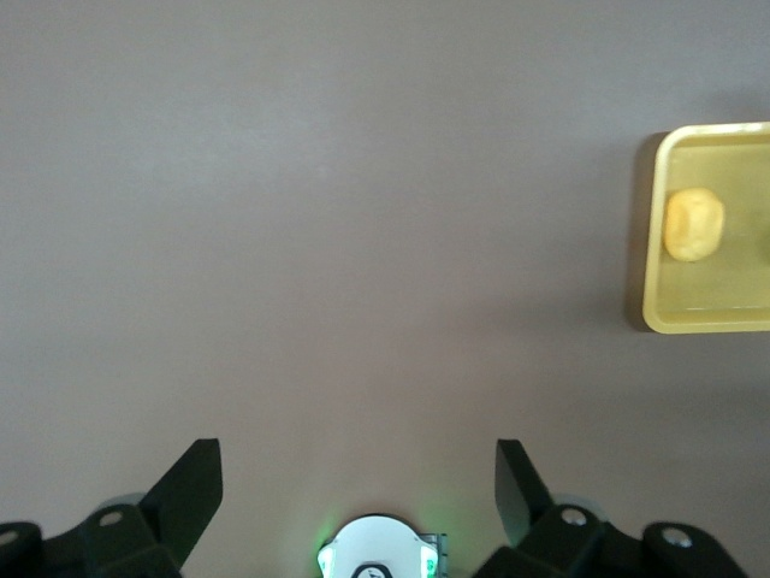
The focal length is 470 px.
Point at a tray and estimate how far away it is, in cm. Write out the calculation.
Location: (655, 316)
Edges: (702, 125), (702, 332)
Apparent size = 332 - 125 = 207 px
True size ≈ 26.0 cm
Depth = focal length · true size / apparent size = 470 · 26.0 / 207 = 59.0 cm
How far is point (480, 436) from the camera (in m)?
0.67
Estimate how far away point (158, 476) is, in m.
0.71
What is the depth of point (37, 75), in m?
0.59
